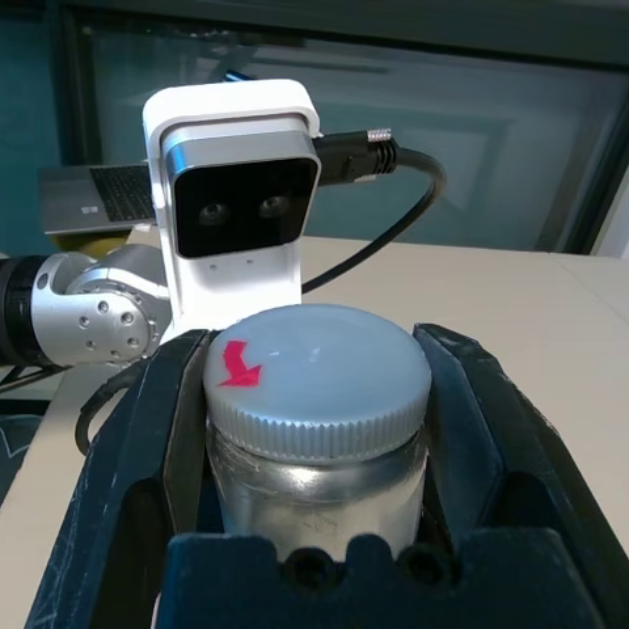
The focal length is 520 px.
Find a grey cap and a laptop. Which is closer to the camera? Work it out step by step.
Grey cap: pixel (320, 385), depth ≈ 10.1 cm
Laptop: pixel (84, 199), depth ≈ 74.9 cm
Compare the depths: 10.1 < 74.9
Answer: grey cap
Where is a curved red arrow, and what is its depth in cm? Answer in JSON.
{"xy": [241, 376], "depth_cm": 10.5}
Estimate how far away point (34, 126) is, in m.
1.22
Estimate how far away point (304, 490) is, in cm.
9.7
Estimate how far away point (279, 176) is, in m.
0.17
